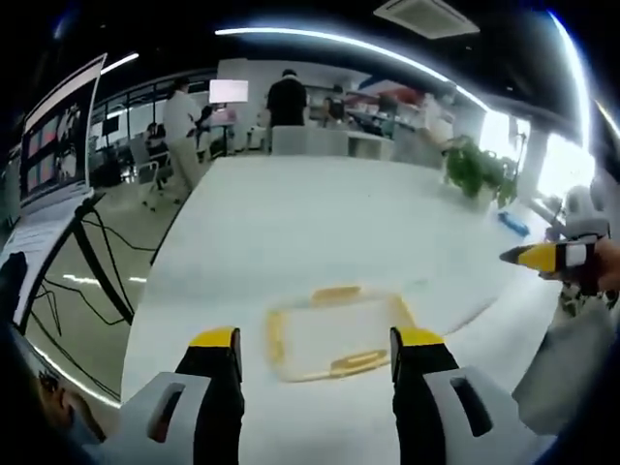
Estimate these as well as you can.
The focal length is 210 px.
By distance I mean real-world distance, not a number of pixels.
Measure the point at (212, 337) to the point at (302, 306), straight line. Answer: Straight line: 19.5 cm.
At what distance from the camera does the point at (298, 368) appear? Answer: Close to 19.2 cm.
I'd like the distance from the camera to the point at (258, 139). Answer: 243.7 cm.
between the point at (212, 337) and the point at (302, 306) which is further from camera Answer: The point at (302, 306) sits farther back.
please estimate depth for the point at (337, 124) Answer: Approximately 297.0 cm.
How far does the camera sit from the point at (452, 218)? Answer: Estimated at 56.6 cm.
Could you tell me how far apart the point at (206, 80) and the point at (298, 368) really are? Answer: It's about 452.8 cm.
